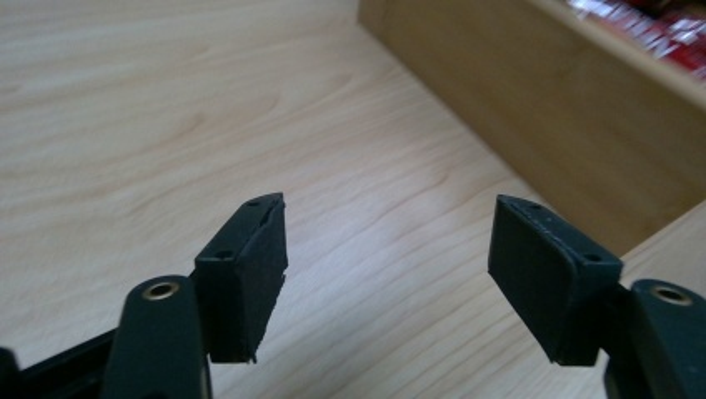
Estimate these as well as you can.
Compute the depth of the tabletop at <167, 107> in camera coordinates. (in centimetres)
about 19.2 centimeters
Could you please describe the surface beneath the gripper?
It is a smooth, pale surface with a wood-grain pattern.
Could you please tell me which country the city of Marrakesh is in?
Morocco
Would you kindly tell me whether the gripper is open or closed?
It is open.
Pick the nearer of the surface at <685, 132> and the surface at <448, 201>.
the surface at <685, 132>
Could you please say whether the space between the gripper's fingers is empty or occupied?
Empty, nothing is held.
